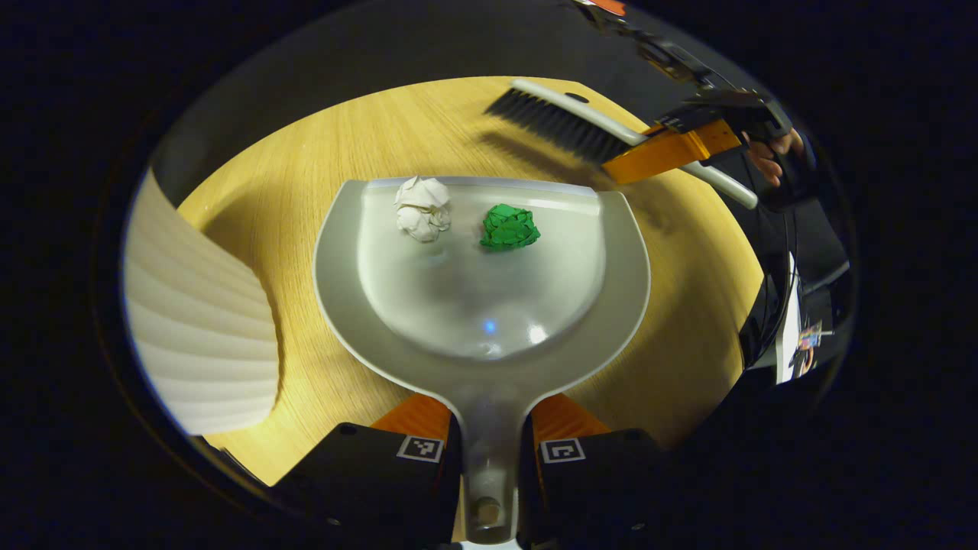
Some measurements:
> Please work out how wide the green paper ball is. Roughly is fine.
~4 cm.
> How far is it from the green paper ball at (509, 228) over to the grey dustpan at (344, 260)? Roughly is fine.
~12 cm.
